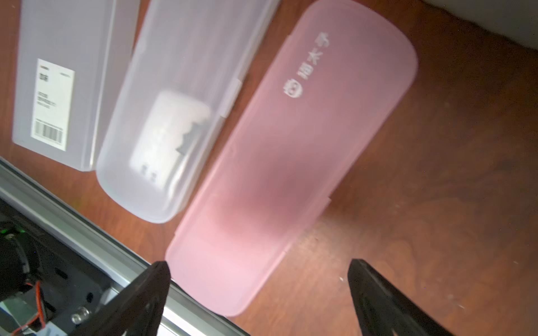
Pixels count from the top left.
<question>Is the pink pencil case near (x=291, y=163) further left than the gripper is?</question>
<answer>no</answer>
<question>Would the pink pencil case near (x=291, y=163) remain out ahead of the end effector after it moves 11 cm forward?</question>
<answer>no</answer>
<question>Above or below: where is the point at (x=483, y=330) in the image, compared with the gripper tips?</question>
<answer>below</answer>
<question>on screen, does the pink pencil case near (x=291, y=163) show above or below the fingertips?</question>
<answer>above</answer>
